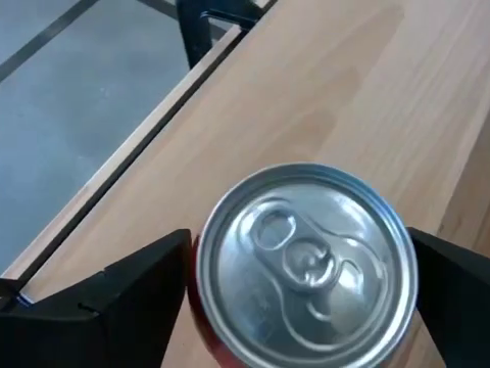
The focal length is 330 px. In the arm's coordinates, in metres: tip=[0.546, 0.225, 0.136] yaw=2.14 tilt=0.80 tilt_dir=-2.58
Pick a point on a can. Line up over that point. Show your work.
Can: at (304, 289)
Where the gripper would land: (298, 244)
Error right in the image ≈ -0.001 m
Error up in the image ≈ -0.018 m
Image right, in the arm's axes = (cos(yaw), sin(yaw)) = (cos(2.14), sin(2.14)) = (-0.539, 0.842)
Image up, in the arm's axes = (-sin(yaw), cos(yaw)) = (-0.842, -0.539)
Move = error right × image right + error up × image up = -0.001 × (-0.539, 0.842) + (-0.018) × (-0.842, -0.539) = (0.016, 0.009) m
Goal = tip + move = (0.546, 0.225) + (0.016, 0.009) = (0.562, 0.234) m
Length of the move = √(0.016² + 0.009²) = 0.018 m
Lined up before moving (within 0.02 m)? 0.018 < 0.02, so yes
